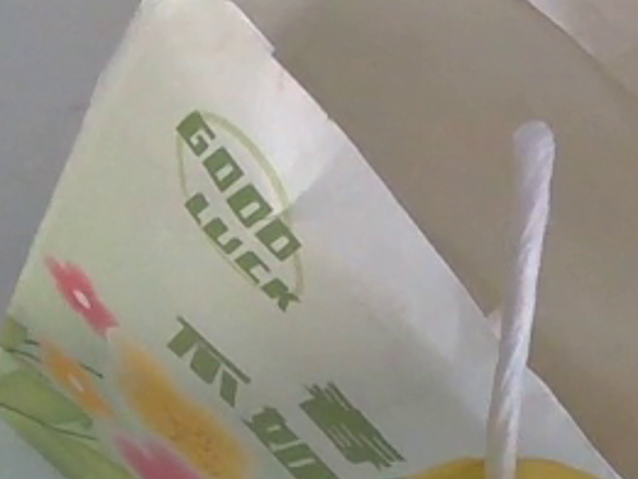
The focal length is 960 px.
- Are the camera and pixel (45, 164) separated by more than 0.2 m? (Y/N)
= Y
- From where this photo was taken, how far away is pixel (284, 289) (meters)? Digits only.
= 0.163
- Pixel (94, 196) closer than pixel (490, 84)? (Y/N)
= Y
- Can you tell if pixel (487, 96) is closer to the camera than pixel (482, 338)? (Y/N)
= N
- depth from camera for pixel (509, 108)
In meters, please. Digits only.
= 0.262
